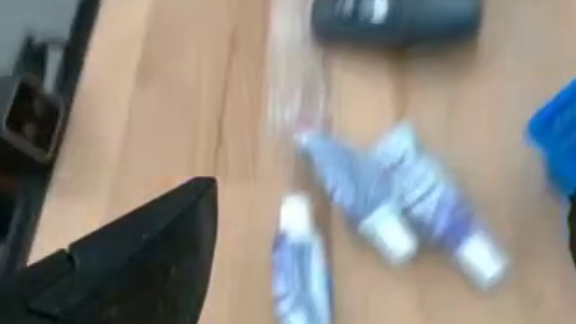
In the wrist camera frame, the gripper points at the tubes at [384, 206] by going down.
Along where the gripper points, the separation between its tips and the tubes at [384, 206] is 17.7cm.
